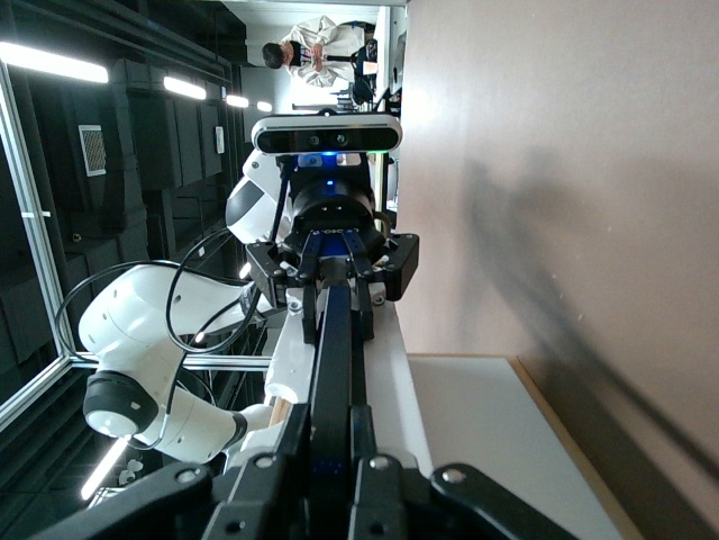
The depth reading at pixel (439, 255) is 72.8 cm.
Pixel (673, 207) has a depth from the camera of 20.9 cm.
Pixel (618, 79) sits 25.3 cm from the camera.
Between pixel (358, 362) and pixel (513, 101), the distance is 32.8 cm.
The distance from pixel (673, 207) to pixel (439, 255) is 52.0 cm.
